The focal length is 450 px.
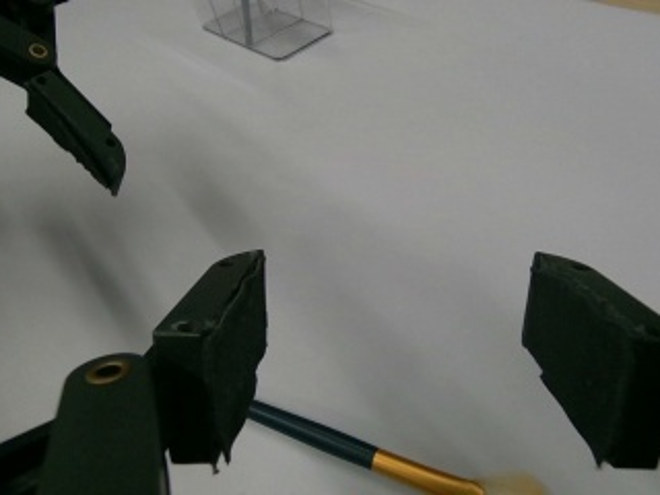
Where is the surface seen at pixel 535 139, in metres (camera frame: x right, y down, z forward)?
(0.114, -0.060, 0.243)

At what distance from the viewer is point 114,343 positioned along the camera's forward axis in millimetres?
209

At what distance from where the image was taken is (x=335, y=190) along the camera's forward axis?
0.804 ft

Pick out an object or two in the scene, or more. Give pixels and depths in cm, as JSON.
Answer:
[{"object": "brush", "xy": [328, 438], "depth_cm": 15.5}]

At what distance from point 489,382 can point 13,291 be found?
242 mm

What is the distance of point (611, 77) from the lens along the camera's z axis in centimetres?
26.8

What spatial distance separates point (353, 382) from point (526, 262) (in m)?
0.092

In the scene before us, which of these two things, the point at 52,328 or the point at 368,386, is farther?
the point at 52,328

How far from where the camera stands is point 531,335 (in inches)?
3.61

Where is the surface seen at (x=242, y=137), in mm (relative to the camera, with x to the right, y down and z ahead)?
(-57, -72, 297)

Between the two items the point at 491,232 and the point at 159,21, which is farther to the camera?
the point at 159,21

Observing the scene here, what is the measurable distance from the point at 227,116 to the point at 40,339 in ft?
0.588

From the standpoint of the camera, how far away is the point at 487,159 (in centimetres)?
23.9

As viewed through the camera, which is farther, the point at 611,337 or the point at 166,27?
the point at 166,27

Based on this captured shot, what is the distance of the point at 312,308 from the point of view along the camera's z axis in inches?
7.85

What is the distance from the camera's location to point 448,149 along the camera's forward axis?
25.0cm

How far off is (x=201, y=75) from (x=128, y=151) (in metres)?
0.097

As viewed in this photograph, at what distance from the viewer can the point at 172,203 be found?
0.266 metres
